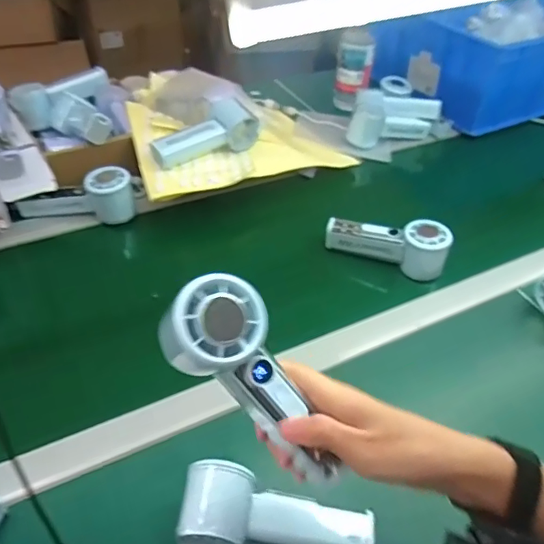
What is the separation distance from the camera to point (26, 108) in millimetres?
803

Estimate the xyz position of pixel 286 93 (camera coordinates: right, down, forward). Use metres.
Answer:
(0.032, -0.385, 1.113)

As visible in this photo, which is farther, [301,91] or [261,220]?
[301,91]

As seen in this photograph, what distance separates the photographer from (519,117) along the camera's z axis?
102.8 cm

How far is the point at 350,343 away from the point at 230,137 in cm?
35.1

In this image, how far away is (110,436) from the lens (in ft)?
1.83

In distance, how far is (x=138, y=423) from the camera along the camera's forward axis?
1.902ft

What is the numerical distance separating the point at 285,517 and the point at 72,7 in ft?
8.93

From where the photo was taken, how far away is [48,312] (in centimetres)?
76.9

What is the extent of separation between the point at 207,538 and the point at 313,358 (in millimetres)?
435

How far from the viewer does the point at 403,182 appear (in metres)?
1.11

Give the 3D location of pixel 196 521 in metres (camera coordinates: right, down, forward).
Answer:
(-0.057, 0.187, 0.386)

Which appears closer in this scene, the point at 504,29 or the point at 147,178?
the point at 147,178

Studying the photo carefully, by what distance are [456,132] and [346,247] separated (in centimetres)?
44.3

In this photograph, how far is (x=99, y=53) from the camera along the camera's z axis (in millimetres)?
2558

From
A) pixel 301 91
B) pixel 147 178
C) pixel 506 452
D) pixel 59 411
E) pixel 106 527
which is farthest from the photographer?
pixel 301 91

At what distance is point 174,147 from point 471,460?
0.54 metres

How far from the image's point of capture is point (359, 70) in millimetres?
975

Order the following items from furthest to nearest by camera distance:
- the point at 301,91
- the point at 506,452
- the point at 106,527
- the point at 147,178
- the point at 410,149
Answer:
1. the point at 301,91
2. the point at 410,149
3. the point at 147,178
4. the point at 106,527
5. the point at 506,452

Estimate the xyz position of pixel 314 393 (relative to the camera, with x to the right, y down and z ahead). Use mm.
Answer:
(27, 78, 333)

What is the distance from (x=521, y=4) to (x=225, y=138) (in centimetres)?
89.1

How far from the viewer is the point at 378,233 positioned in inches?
26.70

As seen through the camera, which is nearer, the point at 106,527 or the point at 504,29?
the point at 106,527
